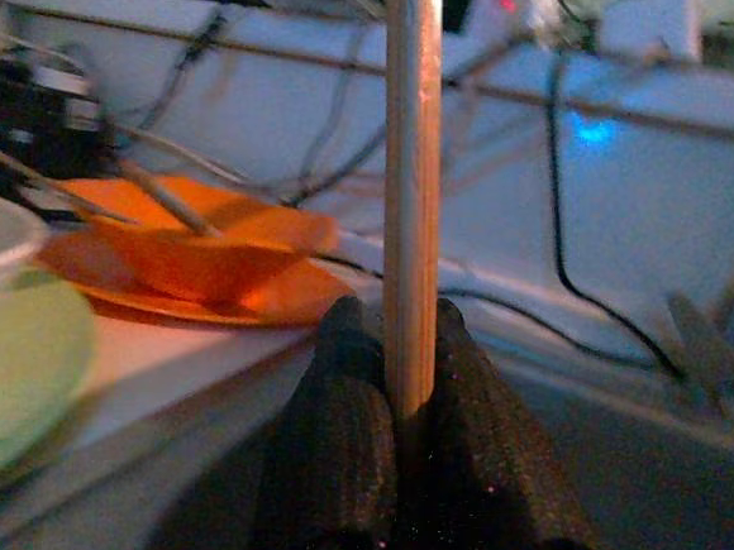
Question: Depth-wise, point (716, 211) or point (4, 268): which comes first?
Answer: point (4, 268)

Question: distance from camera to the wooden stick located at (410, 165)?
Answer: roughly 6.7 centimetres

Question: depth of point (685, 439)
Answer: roughly 33.3 centimetres

